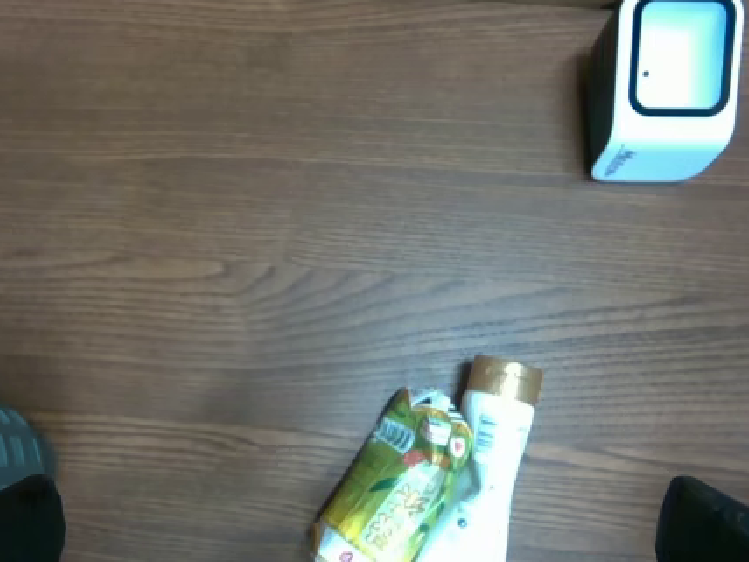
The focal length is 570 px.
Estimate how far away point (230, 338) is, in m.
0.428
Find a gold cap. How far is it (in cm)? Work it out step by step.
Position in the image: (501, 377)
Edge pixels: (470, 370), (540, 387)
Size in pixels = sqrt((540 - 470)^2 + (387 - 370)^2) = 72 px
Physical size: about 4.8 cm
Distance = focal length * physical size / size in pixels = 570 * 4.8 / 72 = 38.0 cm
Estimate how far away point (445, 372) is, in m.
0.425
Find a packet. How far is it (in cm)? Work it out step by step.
Position in the image: (385, 508)
Edge pixels: (352, 466), (436, 517)
Size in pixels = sqrt((436 - 352)^2 + (517 - 466)^2) = 98 px
Physical size: about 6.4 cm
Distance = focal length * physical size / size in pixels = 570 * 6.4 / 98 = 37.2 cm
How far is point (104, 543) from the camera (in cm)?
39.7
